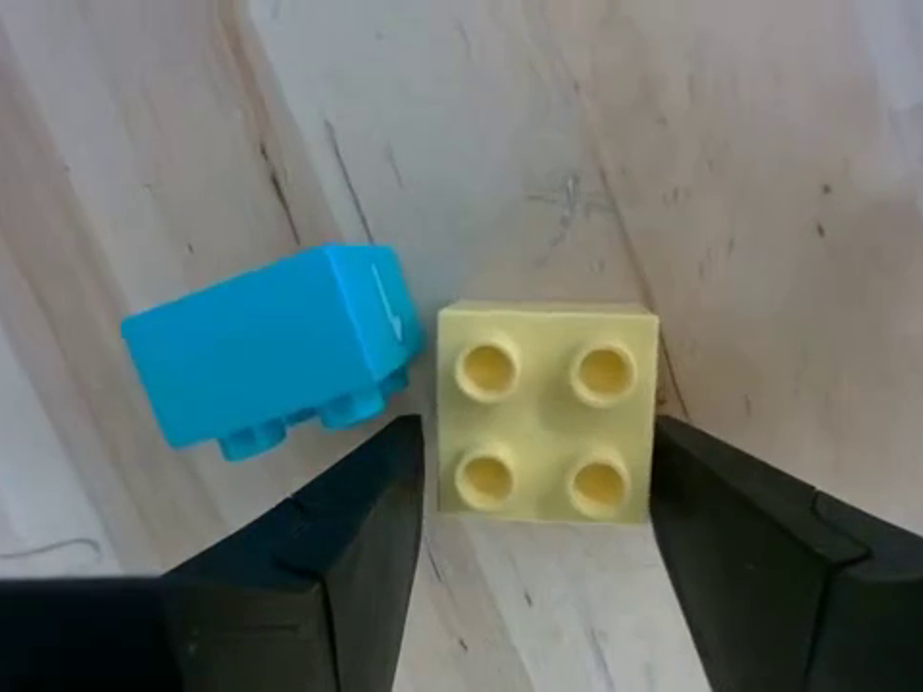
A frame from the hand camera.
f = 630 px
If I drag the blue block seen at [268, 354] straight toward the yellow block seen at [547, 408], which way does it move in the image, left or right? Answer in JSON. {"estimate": "right"}
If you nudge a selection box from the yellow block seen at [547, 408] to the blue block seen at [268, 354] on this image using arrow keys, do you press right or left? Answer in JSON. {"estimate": "left"}
